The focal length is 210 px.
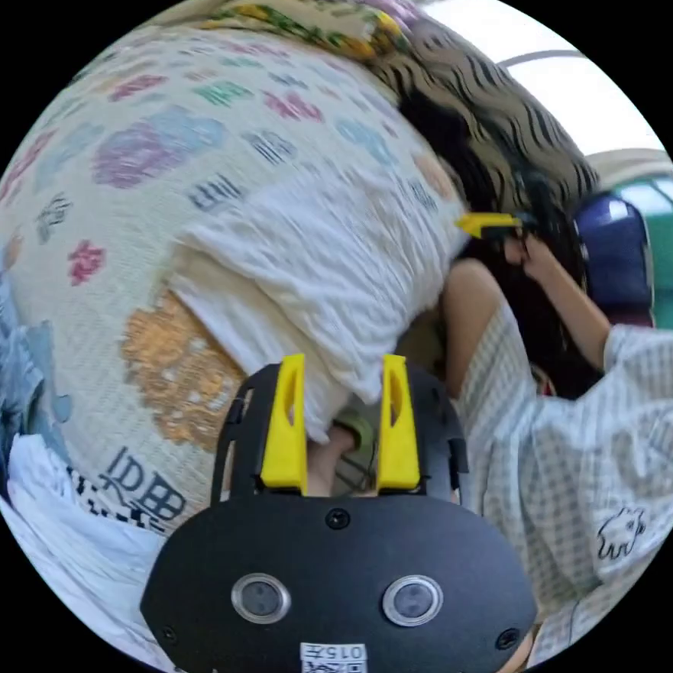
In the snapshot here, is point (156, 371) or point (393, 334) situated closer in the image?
point (156, 371)

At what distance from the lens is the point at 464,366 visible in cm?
37.2

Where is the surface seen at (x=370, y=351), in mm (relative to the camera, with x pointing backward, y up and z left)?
(-267, -19, -43)

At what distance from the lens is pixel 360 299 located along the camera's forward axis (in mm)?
267

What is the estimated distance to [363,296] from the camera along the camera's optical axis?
27.0 centimetres

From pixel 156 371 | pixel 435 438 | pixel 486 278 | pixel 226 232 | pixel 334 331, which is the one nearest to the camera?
pixel 435 438

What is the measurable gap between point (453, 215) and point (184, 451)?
2.260 ft

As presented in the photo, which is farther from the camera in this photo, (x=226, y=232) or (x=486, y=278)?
(x=486, y=278)

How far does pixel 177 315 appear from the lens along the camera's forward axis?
163 millimetres

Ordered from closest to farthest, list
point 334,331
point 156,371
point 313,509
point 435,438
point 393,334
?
1. point 313,509
2. point 435,438
3. point 156,371
4. point 334,331
5. point 393,334

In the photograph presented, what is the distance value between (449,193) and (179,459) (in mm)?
778

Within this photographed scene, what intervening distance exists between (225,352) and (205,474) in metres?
0.119

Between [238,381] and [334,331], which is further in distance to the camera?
[334,331]

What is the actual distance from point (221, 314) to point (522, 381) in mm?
480

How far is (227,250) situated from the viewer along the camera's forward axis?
0.185 metres

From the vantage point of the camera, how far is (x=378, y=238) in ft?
0.967

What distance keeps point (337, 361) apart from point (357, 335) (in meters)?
0.041

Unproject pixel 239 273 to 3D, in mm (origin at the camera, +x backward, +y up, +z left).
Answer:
(-193, 62, 94)

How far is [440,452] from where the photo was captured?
63mm

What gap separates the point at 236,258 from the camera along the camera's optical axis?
190mm

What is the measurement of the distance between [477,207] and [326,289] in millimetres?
677

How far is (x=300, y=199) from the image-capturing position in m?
0.239

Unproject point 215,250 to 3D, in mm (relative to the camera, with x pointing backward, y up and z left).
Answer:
(-180, 84, 116)
